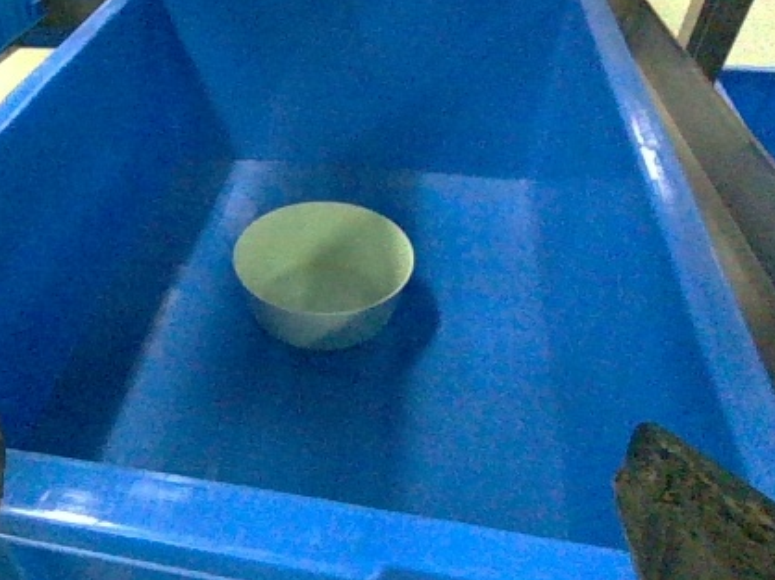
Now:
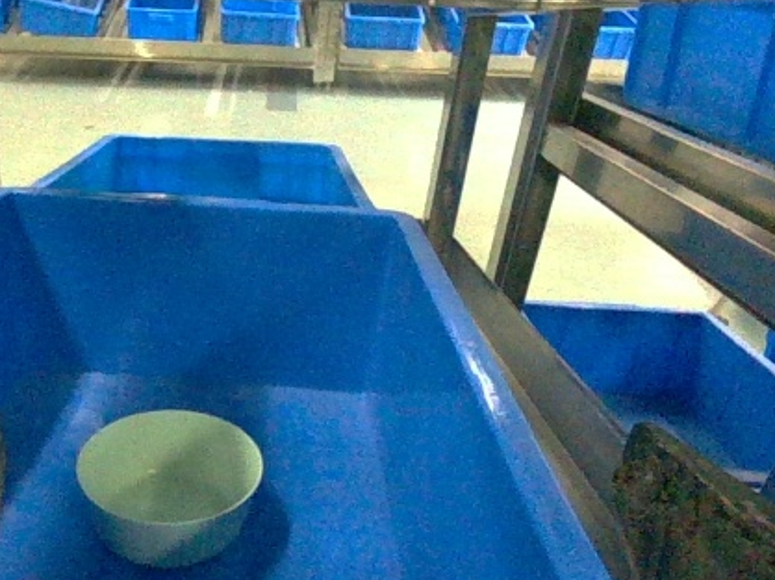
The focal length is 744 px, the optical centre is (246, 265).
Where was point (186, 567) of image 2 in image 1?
[338, 351]
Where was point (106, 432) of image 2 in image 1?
[259, 224]
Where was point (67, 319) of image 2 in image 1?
[217, 109]
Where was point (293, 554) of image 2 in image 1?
[442, 342]
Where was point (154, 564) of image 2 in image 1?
[308, 347]
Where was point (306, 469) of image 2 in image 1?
[458, 260]
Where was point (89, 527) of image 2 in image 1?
[246, 311]
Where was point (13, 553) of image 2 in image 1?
[181, 332]
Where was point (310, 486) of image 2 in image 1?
[461, 276]
